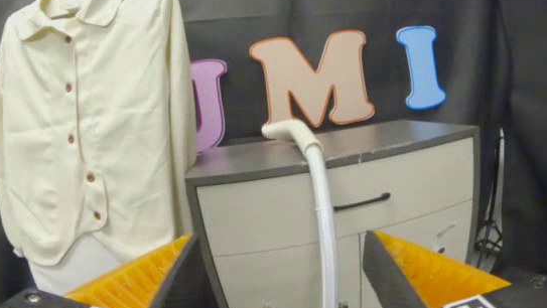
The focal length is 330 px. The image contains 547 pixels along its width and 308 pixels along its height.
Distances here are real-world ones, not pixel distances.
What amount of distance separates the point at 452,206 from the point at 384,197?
173mm

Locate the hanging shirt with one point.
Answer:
(91, 119)

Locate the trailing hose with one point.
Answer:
[325, 252]

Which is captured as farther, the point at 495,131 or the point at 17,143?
the point at 495,131

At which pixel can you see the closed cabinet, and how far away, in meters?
(408,181), 0.547 meters

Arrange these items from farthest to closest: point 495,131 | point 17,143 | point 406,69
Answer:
point 495,131 → point 406,69 → point 17,143

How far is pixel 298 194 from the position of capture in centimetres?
51.9

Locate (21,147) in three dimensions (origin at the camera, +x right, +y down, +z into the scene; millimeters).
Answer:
(-482, 11, 499)

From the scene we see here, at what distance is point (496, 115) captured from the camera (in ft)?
3.402

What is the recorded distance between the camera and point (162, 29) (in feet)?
1.710

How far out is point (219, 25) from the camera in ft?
2.811

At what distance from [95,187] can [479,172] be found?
71.4 cm

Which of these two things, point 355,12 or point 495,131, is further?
point 495,131

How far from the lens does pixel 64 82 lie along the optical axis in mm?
501

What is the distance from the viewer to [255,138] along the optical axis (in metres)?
0.959

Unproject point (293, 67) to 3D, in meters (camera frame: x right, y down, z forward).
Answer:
(0.057, -0.279, 0.905)

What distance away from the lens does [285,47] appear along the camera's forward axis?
88.7 cm

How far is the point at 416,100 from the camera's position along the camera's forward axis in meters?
0.989

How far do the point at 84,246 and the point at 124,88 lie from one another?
338 mm

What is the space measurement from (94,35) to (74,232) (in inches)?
16.10
